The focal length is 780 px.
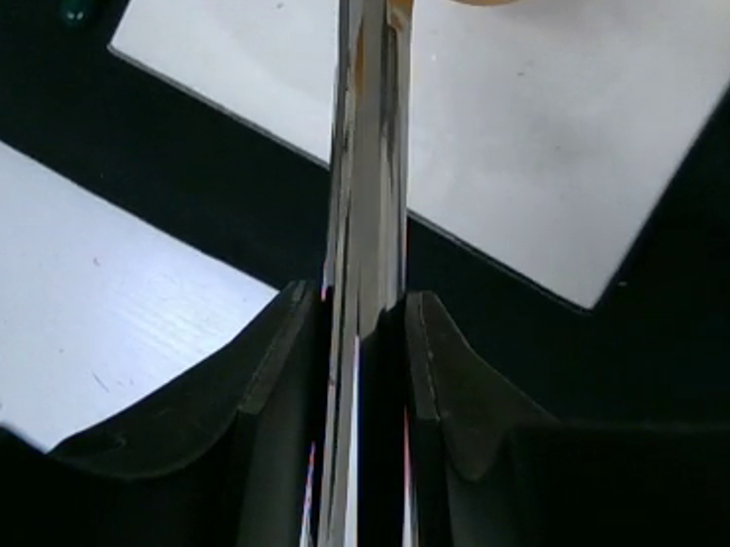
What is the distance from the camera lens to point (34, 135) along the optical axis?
327 mm

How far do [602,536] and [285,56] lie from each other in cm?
27.8

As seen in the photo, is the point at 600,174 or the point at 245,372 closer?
the point at 245,372

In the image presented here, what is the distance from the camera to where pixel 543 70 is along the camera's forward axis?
27.2 centimetres

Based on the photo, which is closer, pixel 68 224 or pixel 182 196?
pixel 182 196

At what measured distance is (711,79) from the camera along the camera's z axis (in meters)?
0.260

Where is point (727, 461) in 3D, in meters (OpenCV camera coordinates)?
(0.015, 0.008, 0.033)

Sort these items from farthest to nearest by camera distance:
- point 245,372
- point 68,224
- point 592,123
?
point 68,224 > point 592,123 > point 245,372

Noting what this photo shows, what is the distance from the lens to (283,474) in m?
0.111

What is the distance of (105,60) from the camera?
311 millimetres

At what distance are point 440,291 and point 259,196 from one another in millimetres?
82

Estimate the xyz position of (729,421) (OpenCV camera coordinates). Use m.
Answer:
(0.140, 0.057, 0.296)

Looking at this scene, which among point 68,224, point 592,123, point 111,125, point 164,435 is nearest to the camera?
point 164,435

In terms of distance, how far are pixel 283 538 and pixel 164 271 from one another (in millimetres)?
244

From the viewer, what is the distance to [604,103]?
0.270 m

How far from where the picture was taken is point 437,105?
28.3 centimetres

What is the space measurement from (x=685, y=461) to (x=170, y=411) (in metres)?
0.066

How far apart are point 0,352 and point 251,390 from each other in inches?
12.44

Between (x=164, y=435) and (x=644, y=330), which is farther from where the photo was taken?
(x=644, y=330)

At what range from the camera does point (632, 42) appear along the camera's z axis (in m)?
0.264

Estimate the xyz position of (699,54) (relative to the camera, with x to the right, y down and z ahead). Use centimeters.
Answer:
(11.6, -7.6, 25.9)

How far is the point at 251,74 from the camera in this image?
29.5 centimetres

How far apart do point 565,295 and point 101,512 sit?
25.0 cm
